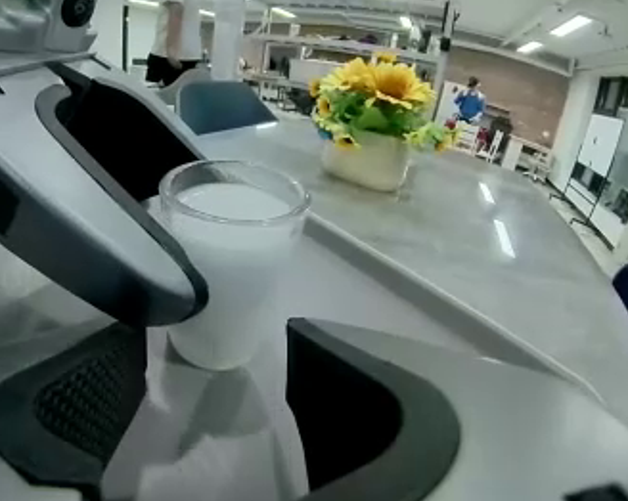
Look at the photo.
Pixel 299,71 has a depth from the camera of 241 centimeters.
From the lens, pixel 450,327 is about 18 centimeters away.
Comparing pixel 228,43 with pixel 448,253, the object at greater depth is pixel 228,43.
Between pixel 358,8 and pixel 360,306, the nearer to the camera turns out to be pixel 360,306.
The distance from the camera to pixel 360,320 is 18 centimeters.
The distance separating pixel 360,306 and pixel 358,8 is roughly 307 centimeters.
